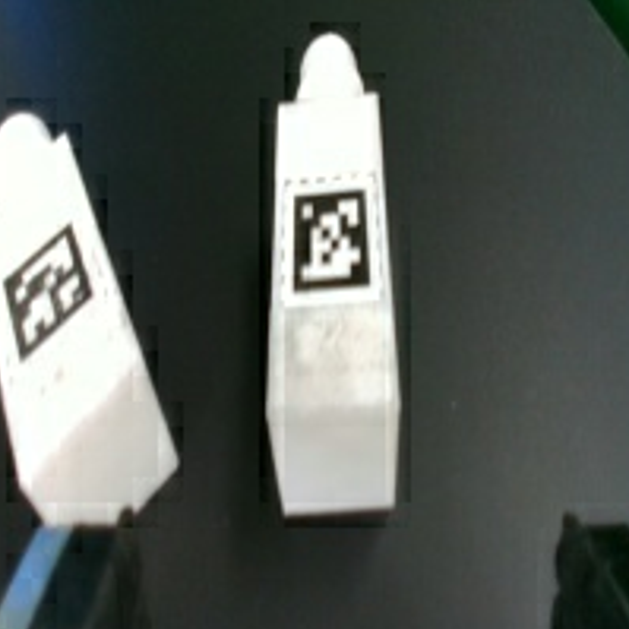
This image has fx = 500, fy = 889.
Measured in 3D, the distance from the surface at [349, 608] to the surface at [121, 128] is 14 centimeters.
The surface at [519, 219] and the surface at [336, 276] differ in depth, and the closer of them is the surface at [336, 276].
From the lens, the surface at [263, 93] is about 20 centimeters away.
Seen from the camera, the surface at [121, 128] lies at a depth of 20 centimeters.
